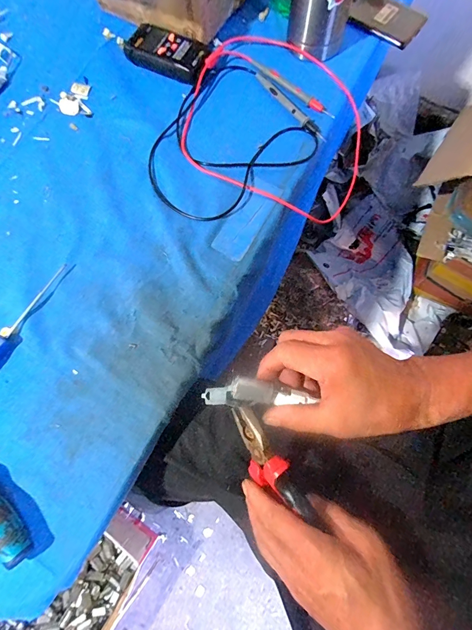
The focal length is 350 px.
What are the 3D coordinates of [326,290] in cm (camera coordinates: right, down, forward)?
(26.3, -7.0, 100.5)

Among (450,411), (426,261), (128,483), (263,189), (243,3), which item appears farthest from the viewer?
(426,261)

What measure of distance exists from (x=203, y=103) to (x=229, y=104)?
3.5 centimetres

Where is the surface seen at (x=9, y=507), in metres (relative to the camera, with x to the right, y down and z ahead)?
(-0.214, 0.181, 0.327)

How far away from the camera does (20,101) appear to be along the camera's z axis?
48.8cm

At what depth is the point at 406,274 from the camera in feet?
3.330

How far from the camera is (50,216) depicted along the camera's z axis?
43.3 centimetres

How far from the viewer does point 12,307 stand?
397 mm

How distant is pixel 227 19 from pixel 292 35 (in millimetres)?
109

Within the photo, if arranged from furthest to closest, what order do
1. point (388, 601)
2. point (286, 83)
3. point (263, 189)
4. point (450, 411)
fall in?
point (286, 83), point (263, 189), point (450, 411), point (388, 601)

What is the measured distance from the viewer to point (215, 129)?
1.532 feet

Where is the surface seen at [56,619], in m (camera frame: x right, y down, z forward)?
(-0.414, 0.701, 0.800)

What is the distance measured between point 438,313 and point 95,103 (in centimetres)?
98.4

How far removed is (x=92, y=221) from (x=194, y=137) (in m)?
0.172

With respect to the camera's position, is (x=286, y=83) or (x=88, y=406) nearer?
(x=88, y=406)

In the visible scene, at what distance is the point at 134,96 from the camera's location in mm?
486

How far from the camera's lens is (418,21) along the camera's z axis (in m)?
0.491

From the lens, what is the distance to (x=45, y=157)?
46.1 centimetres

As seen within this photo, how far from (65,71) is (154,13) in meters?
0.149

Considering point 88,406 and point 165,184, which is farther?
point 165,184

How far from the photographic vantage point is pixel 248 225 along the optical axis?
0.422m

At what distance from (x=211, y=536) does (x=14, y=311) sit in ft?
2.580

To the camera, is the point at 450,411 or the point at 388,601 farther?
the point at 450,411
